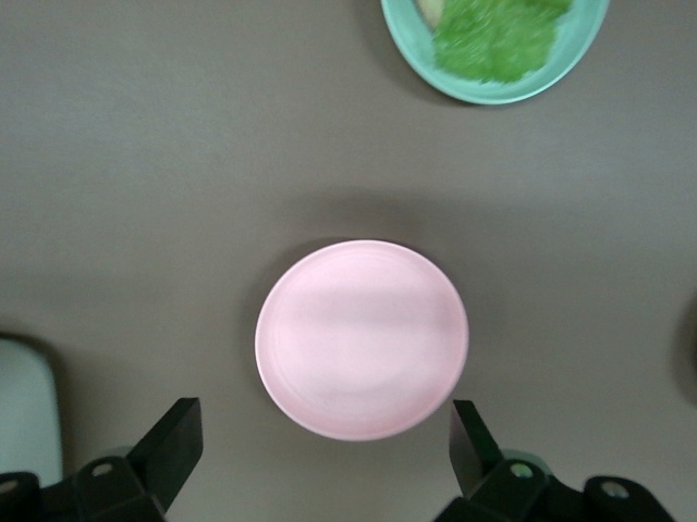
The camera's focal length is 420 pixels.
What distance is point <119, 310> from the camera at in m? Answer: 0.381 metres
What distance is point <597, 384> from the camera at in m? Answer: 0.471 metres
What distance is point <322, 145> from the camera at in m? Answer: 0.373 metres
